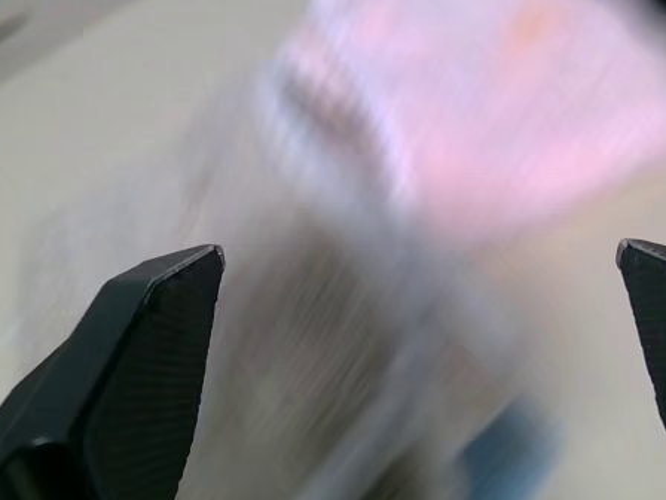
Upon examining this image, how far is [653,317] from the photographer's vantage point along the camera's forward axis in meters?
0.092

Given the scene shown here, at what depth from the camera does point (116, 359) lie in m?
0.066

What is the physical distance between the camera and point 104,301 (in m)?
0.076

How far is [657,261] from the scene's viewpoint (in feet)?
0.293

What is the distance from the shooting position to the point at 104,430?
0.207 feet

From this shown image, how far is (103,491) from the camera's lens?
63 mm

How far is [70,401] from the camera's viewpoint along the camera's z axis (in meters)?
0.062

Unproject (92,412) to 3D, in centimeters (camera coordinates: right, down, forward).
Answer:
(-2.4, 1.7, 6.1)

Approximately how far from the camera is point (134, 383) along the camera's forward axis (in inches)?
2.73

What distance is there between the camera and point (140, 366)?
0.071 m
